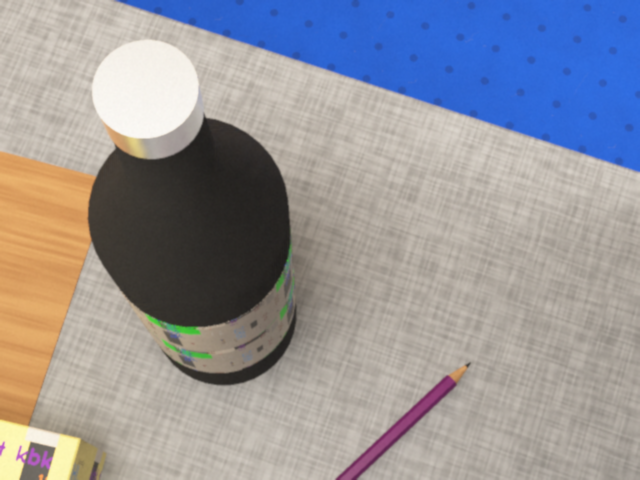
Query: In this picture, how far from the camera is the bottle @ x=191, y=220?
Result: 392 mm
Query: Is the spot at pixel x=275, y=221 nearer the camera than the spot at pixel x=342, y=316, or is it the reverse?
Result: the spot at pixel x=275, y=221
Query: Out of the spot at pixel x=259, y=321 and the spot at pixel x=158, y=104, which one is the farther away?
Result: the spot at pixel x=259, y=321
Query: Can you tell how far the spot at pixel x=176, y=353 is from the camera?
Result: 538 mm
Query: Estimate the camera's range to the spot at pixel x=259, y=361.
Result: 573 mm
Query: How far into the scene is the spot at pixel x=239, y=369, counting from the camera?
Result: 569 mm
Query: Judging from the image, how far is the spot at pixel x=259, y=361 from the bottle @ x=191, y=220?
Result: 193 mm
